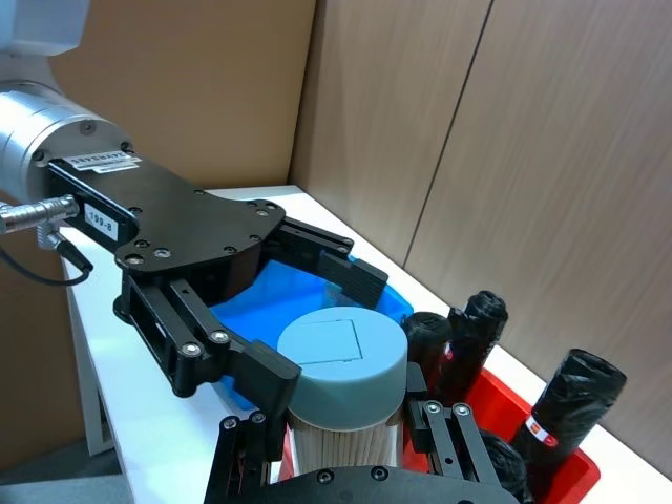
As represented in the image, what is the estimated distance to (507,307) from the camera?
592 millimetres

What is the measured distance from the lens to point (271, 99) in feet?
2.795

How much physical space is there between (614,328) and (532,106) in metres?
0.288

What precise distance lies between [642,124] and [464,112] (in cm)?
22.6

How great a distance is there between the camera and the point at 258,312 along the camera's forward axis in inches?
22.07

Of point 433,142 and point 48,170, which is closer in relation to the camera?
point 48,170

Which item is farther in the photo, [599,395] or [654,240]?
[654,240]

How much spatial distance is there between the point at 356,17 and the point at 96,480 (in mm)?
1106

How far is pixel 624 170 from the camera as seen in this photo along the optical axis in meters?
0.450

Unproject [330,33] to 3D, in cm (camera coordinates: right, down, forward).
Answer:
(-0.7, -42.3, 79.2)

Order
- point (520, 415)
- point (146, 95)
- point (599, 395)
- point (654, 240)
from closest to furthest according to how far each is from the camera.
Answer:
point (599, 395)
point (520, 415)
point (654, 240)
point (146, 95)

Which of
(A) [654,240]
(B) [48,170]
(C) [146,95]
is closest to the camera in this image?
(B) [48,170]

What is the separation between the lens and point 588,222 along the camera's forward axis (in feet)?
1.601

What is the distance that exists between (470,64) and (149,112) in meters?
0.538

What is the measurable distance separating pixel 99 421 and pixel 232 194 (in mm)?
607

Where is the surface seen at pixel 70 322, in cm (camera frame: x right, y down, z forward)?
(-51.1, 13.7, 79.5)

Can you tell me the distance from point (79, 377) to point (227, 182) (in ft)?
1.703

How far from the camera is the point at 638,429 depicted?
481 millimetres

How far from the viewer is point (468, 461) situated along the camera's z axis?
127mm

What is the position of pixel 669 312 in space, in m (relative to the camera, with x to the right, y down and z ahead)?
(0.357, 0.064, 0.436)

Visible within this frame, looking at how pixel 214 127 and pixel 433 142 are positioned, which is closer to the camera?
pixel 433 142

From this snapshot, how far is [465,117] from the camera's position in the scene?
600 mm

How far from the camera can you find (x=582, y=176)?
1.595 feet
